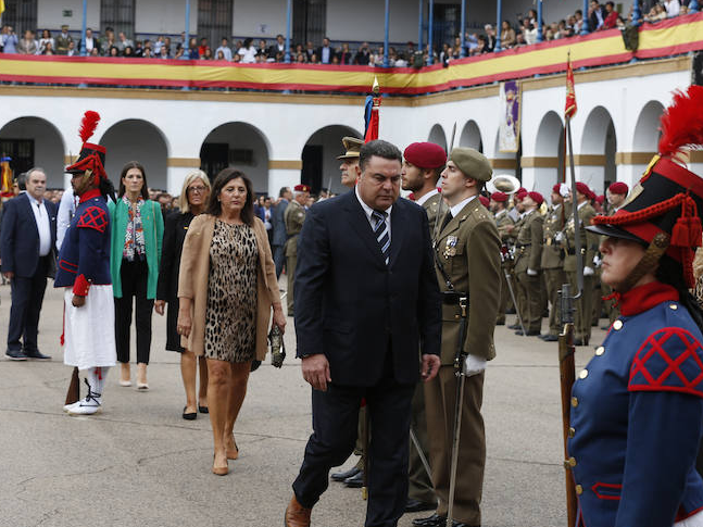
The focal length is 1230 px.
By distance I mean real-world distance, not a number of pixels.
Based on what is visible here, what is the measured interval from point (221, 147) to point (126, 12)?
542 cm

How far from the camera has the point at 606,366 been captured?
325 cm

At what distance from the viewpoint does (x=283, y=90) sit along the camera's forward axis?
37.1 m

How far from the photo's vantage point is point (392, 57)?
3919cm

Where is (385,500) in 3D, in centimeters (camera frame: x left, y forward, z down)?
(-16, 574, 111)

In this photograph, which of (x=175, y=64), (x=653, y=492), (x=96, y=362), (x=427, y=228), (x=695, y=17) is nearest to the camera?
(x=653, y=492)

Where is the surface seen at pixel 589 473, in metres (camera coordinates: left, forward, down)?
(-0.64, 3.30, 0.56)

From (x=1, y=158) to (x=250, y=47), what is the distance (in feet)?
29.2

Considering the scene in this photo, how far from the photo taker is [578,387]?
11.0ft

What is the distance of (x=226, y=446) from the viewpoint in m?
7.94

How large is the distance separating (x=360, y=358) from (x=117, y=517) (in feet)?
5.74

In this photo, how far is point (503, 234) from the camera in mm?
18969

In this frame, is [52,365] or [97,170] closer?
[97,170]

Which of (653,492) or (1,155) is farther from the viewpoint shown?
(1,155)

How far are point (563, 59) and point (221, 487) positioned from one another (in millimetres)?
22925

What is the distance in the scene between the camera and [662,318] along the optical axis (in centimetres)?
318

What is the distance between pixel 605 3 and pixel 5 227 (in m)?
21.6

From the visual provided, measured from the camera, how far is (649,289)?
3.27 meters

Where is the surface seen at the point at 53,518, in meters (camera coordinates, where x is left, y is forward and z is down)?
(1.55, 6.45, 1.33)

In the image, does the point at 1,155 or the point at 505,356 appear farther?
the point at 1,155

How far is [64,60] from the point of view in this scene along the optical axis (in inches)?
1433

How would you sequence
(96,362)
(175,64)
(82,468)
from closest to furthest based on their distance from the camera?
(82,468) < (96,362) < (175,64)

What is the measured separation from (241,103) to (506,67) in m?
9.17
